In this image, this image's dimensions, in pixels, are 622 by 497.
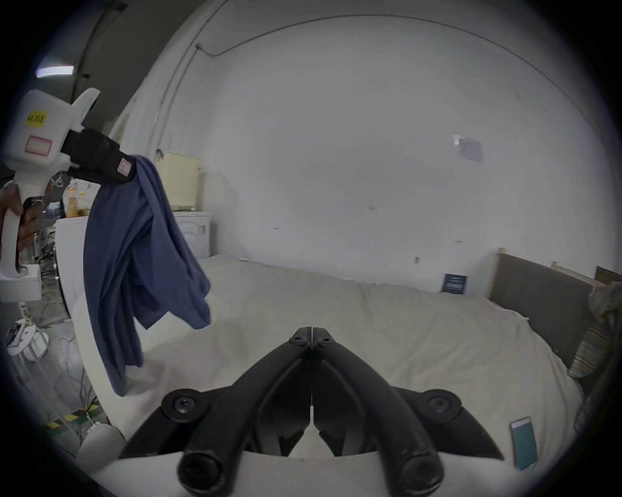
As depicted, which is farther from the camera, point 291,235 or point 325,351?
point 291,235

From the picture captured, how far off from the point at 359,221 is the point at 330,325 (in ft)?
2.418

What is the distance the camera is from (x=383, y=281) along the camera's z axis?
3.680 ft

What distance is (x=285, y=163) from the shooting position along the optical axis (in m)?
1.253

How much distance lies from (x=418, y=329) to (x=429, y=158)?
101.4 centimetres

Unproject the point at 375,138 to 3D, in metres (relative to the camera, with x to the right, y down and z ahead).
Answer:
(0.427, -0.726, 1.022)

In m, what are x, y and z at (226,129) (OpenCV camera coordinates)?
(-0.809, -1.146, 1.409)

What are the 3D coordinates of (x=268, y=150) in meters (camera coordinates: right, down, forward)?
(-0.336, -0.767, 1.289)

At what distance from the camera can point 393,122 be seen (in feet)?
3.153

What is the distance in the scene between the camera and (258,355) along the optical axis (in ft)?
1.342

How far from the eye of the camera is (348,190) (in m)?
1.133

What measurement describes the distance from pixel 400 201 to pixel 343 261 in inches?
21.00

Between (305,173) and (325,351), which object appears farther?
(305,173)

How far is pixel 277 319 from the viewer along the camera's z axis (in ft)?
1.938

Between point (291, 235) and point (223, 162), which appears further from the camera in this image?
point (223, 162)

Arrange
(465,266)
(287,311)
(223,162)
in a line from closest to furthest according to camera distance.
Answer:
1. (287,311)
2. (465,266)
3. (223,162)

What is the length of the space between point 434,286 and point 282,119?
165.4cm

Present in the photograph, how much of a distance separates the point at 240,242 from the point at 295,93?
1.335 meters

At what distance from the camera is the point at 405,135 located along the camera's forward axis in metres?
0.951

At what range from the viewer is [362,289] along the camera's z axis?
944mm

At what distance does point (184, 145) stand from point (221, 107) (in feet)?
2.192

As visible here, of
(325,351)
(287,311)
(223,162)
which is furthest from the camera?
(223,162)

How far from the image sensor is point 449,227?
940 millimetres
